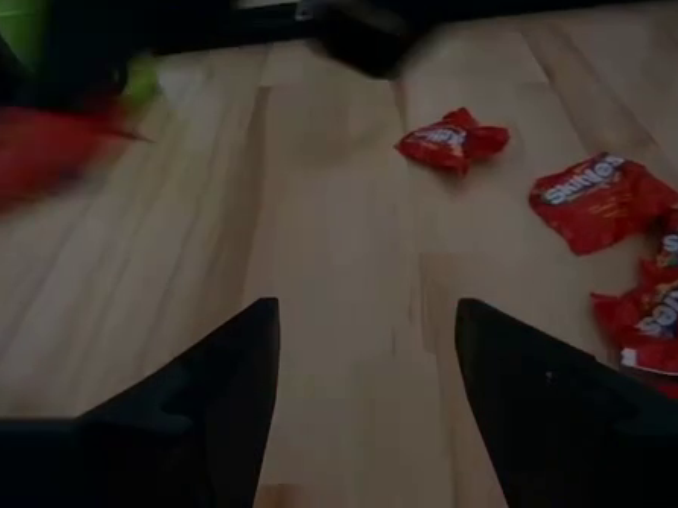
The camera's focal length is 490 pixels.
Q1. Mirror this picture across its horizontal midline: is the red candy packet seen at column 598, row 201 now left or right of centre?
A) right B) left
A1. A)

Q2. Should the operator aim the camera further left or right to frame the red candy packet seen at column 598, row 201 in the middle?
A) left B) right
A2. B)

